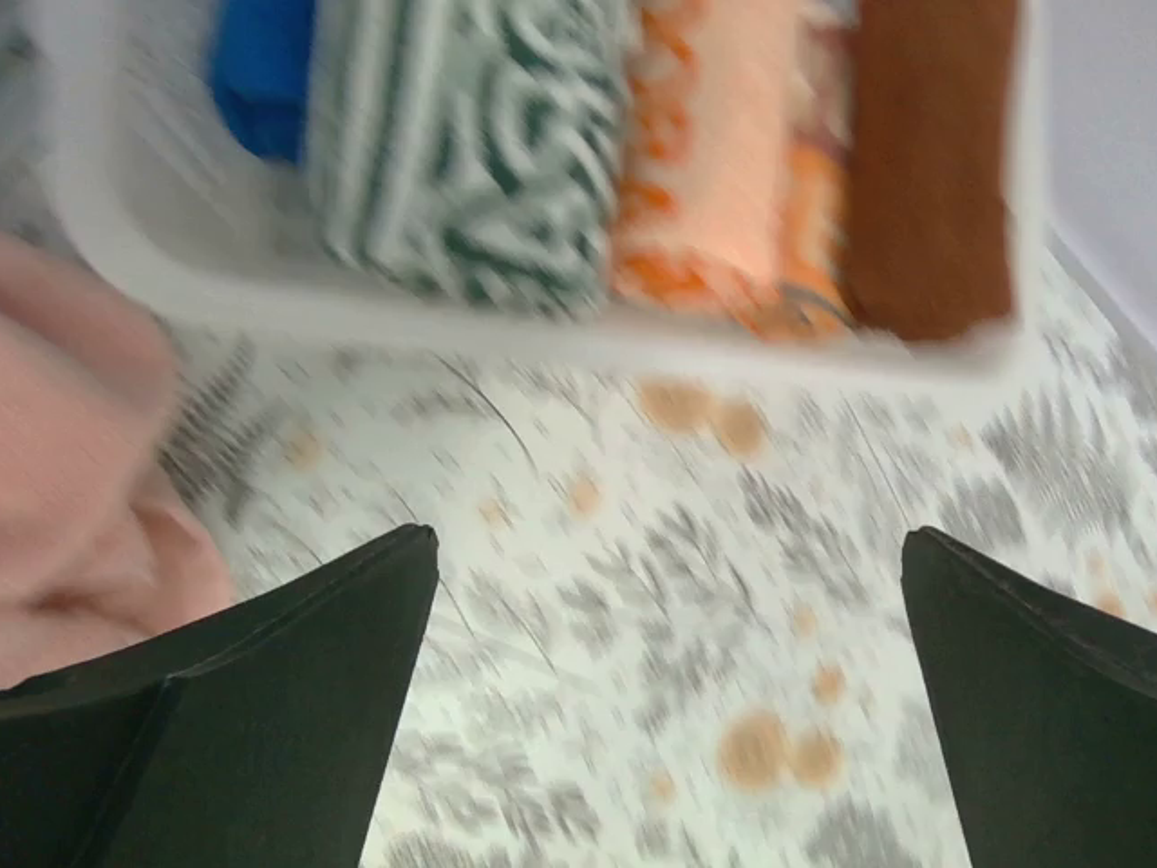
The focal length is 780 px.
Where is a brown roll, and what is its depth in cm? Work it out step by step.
Location: (924, 261)
Opposite edges: (850, 167), (1002, 170)
Size in the image = sqrt((1002 - 850)^2 + (170 - 167)^2) = 152 px
Actual size ≈ 6.3 cm
Depth = focal length * actual size / size in the image = 780 * 6.3 / 152 = 32.3 cm
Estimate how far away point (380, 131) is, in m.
0.20
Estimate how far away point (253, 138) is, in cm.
24.9
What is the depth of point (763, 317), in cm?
30.3
